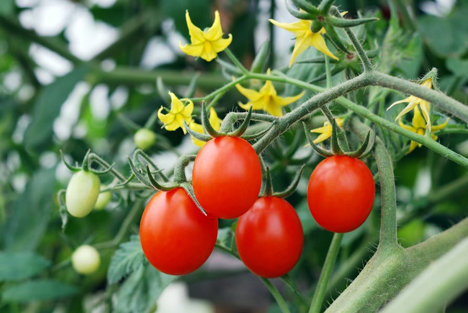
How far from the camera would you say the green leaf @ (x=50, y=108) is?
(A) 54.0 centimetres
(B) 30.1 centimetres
(A) 54.0 centimetres
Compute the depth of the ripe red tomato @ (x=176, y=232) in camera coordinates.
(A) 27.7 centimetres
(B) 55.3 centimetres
(A) 27.7 centimetres
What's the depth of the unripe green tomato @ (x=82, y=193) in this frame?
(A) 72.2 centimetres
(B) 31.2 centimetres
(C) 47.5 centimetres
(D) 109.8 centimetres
(B) 31.2 centimetres
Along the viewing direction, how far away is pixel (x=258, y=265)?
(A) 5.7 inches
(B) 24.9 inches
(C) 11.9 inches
(C) 11.9 inches
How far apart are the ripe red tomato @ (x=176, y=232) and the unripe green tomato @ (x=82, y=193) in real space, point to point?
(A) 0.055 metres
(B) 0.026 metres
(A) 0.055 metres
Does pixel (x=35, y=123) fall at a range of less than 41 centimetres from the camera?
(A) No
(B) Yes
(A) No
